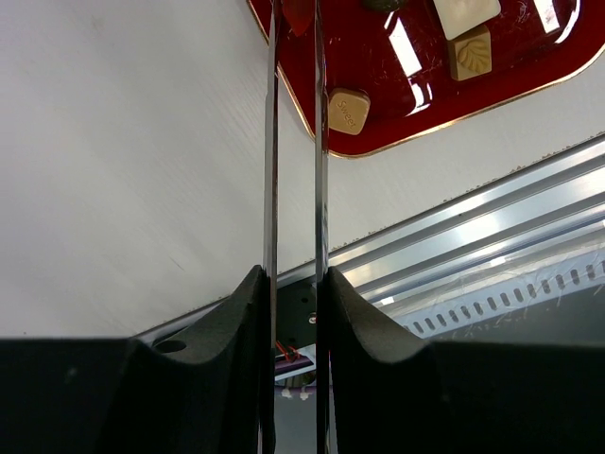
breadth of the tan square located at x=350, y=106: 1.0in
the cream square located at x=460, y=16 camera distance: 7.2in
